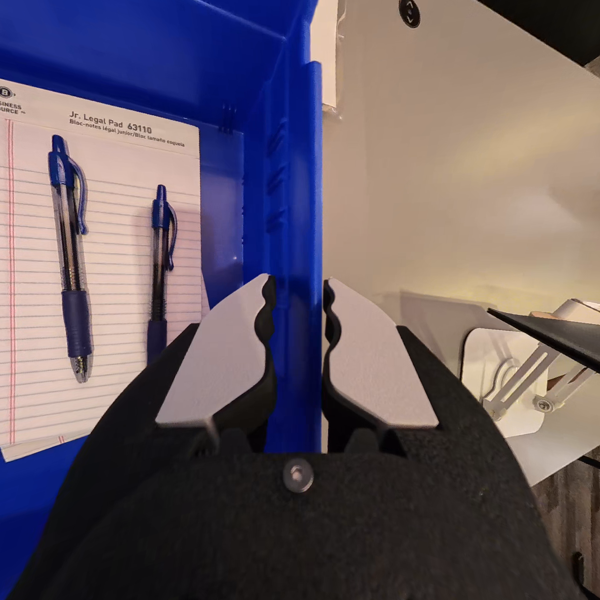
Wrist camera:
What depth would a depth sensor at the camera report for the point at column 62, row 179 (inches)?
5.6 in
Say which is nearer to the lens: the point at column 27, row 189 or the point at column 412, row 140.
The point at column 27, row 189
Which one is closer up, the point at column 42, row 470 or the point at column 438, row 160?
The point at column 42, row 470
Work out which of the point at column 561, row 319 and the point at column 446, row 122 is closer to the camera.
The point at column 561, row 319
